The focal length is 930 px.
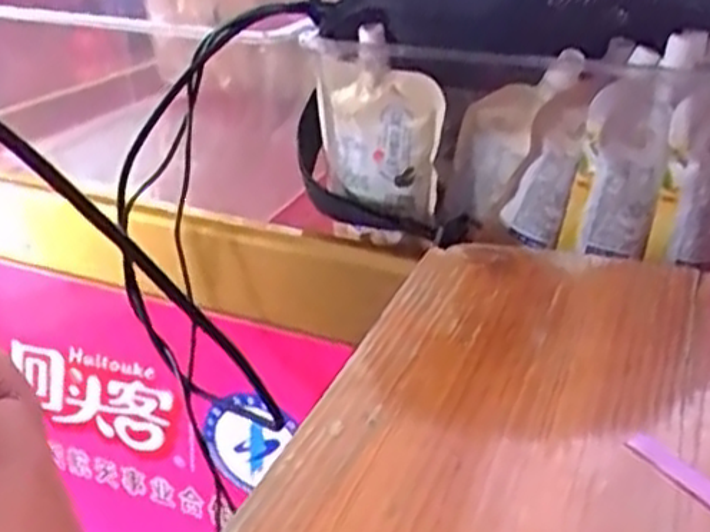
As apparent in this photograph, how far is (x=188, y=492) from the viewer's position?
75.0cm

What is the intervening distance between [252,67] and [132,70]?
0.292m

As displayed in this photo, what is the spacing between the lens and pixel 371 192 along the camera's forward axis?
0.616m

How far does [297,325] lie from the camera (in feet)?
2.041

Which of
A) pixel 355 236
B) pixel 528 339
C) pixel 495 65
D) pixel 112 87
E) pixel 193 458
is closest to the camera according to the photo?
pixel 528 339

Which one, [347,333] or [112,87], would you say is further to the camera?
[112,87]

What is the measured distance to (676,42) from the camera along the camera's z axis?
21.80 inches

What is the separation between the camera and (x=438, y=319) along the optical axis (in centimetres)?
45.9

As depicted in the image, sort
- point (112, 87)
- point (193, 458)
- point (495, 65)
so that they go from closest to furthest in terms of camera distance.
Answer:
1. point (495, 65)
2. point (193, 458)
3. point (112, 87)

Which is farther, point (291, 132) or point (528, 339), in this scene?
point (291, 132)

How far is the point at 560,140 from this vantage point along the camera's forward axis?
1.862 feet

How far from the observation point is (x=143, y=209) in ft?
2.034

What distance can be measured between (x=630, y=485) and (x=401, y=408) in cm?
9.9

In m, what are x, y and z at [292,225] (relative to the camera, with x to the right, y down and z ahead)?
(-0.044, -0.029, 0.652)

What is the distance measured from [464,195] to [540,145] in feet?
0.211

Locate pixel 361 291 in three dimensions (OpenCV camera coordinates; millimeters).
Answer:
(4, 16, 593)

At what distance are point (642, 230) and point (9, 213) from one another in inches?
21.54

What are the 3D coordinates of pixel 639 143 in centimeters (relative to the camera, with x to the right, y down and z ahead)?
(17.5, -7.5, 57.5)

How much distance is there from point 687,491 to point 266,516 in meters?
0.147

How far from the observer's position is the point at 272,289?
2.067 feet

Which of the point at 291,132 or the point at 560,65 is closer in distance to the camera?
the point at 560,65

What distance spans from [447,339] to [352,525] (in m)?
0.145

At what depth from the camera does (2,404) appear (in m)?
0.285
